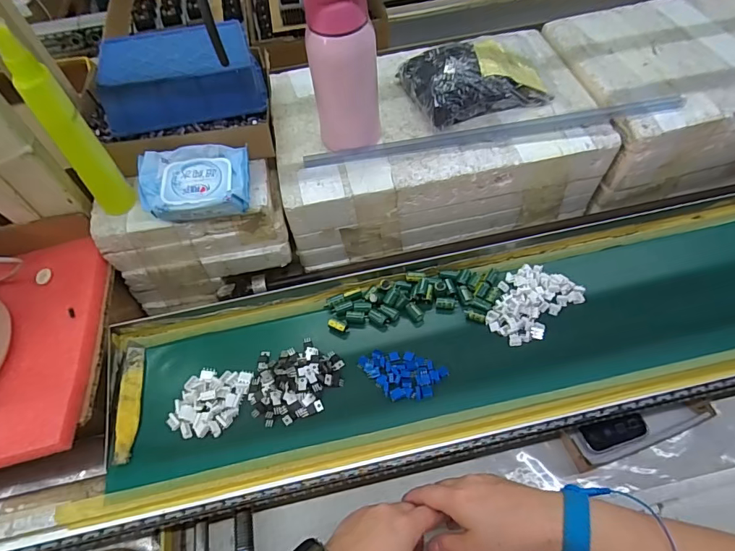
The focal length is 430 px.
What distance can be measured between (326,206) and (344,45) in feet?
0.595

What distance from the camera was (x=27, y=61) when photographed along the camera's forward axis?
1.248ft

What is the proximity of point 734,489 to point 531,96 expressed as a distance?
20.42 inches

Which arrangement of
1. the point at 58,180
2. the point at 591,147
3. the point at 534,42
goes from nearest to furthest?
the point at 58,180, the point at 591,147, the point at 534,42

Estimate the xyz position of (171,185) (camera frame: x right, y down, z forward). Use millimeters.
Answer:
(-228, -104, 502)

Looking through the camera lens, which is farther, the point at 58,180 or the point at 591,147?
the point at 591,147

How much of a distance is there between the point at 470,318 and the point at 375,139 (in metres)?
0.268

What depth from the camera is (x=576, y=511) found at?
1.113 feet

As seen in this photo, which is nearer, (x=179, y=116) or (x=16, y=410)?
(x=16, y=410)

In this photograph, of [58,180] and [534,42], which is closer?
[58,180]

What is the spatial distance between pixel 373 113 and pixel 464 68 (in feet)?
0.449

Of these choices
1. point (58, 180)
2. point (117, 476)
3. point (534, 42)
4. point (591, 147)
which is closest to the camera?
point (117, 476)

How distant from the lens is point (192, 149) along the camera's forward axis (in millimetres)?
522

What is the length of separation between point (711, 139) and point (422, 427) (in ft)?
1.777

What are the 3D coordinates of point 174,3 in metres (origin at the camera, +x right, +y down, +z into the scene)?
(-0.318, -0.449, 0.714)

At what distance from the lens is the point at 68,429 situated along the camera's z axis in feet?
1.365

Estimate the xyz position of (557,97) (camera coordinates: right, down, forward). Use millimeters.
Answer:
(260, -245, 594)

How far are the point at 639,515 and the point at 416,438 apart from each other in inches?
7.36

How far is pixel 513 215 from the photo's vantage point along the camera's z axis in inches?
24.82

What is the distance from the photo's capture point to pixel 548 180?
0.582 m

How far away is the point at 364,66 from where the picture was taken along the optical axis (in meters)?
0.495

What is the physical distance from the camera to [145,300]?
0.612 meters

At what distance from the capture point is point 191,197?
1.628 feet
